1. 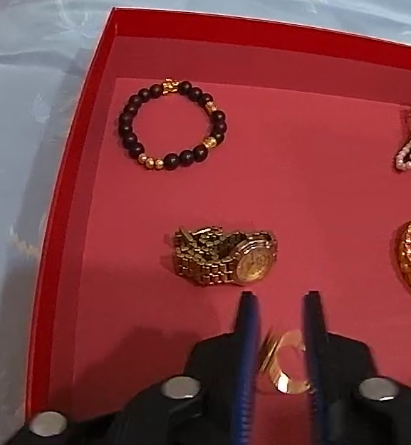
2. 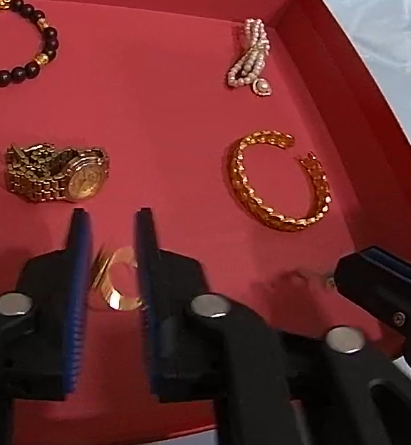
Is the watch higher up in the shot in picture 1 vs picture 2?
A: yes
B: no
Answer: B
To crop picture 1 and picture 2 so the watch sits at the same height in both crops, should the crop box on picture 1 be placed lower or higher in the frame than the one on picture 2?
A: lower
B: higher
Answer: A
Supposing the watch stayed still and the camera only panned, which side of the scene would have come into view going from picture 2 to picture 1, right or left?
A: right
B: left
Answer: B
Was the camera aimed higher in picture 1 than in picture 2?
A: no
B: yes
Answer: B
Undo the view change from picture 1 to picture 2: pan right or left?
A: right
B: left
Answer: B
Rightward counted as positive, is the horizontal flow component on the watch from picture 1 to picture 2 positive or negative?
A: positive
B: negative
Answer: B
